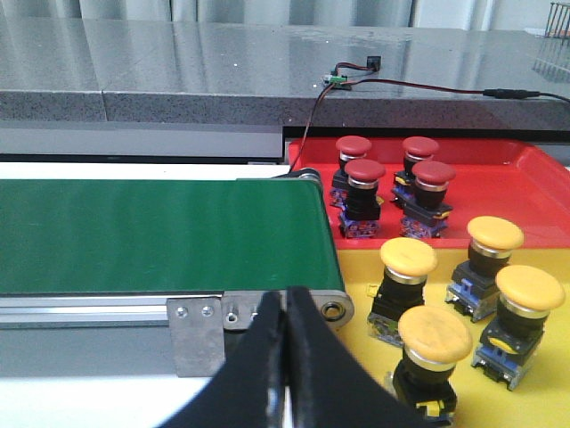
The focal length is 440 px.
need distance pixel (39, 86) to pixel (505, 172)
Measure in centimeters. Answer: 60.1
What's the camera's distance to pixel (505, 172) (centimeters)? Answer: 58.0
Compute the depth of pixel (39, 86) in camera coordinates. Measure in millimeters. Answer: 544
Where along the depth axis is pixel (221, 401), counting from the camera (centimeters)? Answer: 6.8
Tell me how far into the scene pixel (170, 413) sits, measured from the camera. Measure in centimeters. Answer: 27.9
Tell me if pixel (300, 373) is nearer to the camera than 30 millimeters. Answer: no
